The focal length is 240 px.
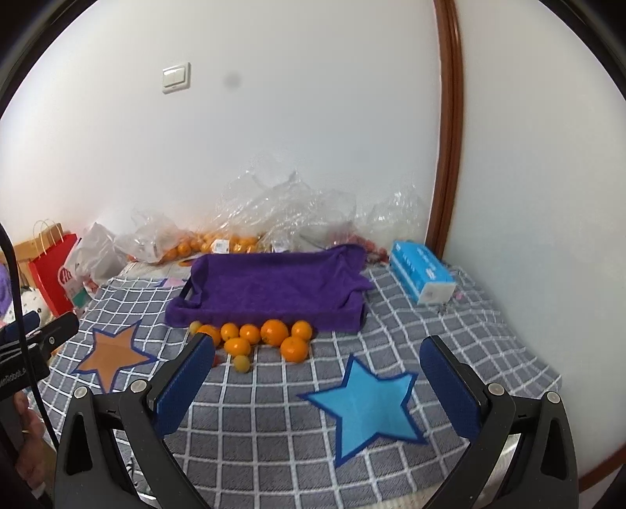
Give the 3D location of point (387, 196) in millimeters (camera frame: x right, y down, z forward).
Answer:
(204, -207, 672)

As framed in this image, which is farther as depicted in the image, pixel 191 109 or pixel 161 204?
pixel 161 204

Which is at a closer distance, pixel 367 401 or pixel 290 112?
pixel 367 401

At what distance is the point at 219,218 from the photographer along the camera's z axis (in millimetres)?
593

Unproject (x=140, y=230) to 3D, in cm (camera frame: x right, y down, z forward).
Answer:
(-42.2, -8.8, 45.6)

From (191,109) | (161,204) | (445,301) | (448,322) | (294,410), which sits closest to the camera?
(294,410)

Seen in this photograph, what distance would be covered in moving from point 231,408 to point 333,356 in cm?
16.7

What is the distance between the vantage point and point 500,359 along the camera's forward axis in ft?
0.99

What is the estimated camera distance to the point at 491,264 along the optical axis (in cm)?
49.6

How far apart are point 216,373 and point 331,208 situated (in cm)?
43.1

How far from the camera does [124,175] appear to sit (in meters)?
0.53

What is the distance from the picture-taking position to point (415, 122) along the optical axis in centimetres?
56.7

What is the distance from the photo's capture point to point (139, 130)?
47.8 centimetres

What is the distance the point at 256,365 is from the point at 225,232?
1.296 ft

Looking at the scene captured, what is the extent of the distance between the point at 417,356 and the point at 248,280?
0.37 metres

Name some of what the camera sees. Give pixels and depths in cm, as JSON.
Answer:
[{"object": "blue tissue box", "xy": [420, 272], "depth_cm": 43.7}, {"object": "blue star", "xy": [367, 407], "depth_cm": 26.5}]

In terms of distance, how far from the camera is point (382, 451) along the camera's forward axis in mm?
213

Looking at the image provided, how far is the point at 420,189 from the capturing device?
670 mm
